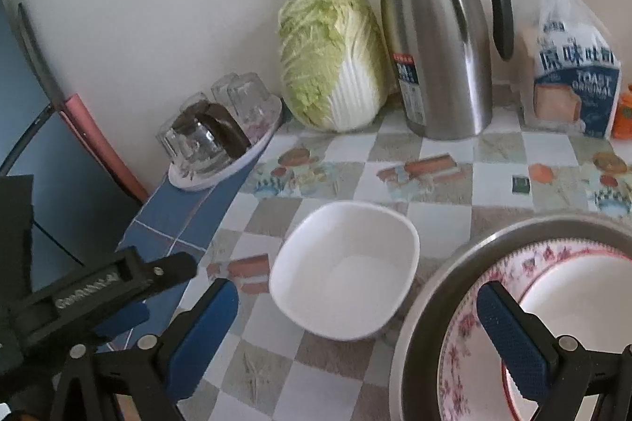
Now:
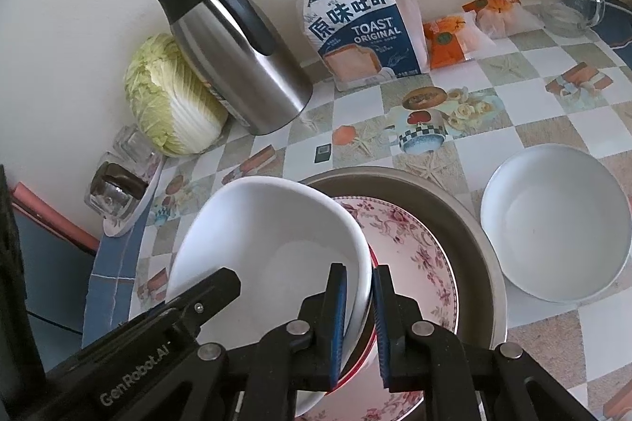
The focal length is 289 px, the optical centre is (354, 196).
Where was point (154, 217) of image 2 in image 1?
[256, 185]
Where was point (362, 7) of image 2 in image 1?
[592, 57]
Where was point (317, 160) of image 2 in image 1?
[515, 190]
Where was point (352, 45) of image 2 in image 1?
[568, 88]
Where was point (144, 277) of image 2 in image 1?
[225, 253]
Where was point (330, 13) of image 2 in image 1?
[565, 49]
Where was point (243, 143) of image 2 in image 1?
[407, 140]
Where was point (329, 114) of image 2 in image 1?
[519, 145]
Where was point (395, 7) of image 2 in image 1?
[617, 72]
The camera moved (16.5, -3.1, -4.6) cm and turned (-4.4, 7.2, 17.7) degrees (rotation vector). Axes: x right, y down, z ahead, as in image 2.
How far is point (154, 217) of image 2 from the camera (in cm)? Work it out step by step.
Same point in image 1: (256, 185)
Lens distortion: too large to triangulate
Depth by eye ~ 42.9 cm
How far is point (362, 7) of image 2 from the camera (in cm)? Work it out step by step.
Same point in image 1: (592, 57)
Lens distortion: too large to triangulate
Depth by eye ~ 26.6 cm
